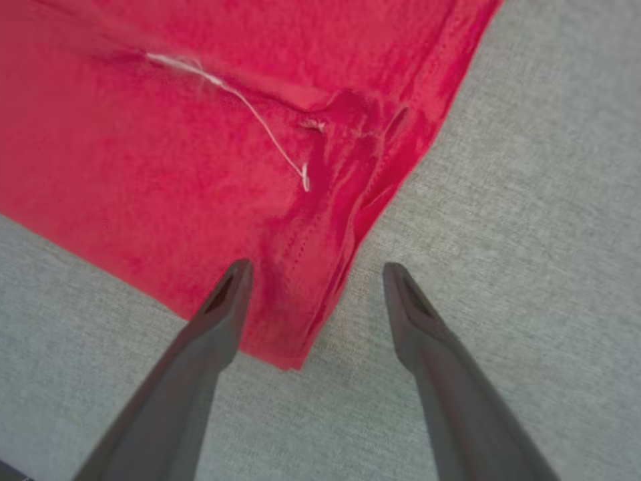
Given 0.05 m, is point <322, 132> nearer the camera than that? Write 1 for yes and 0 for no.
=> 0
If I'm looking through this camera, how far away is point <352, 267>?
=> 0.123 m
Is point <13, 99> more in the foreground than point <207, 318>? Write 1 for yes and 0 for no.
=> 0
Report the depth value at point <141, 117>.
=> 0.116 m
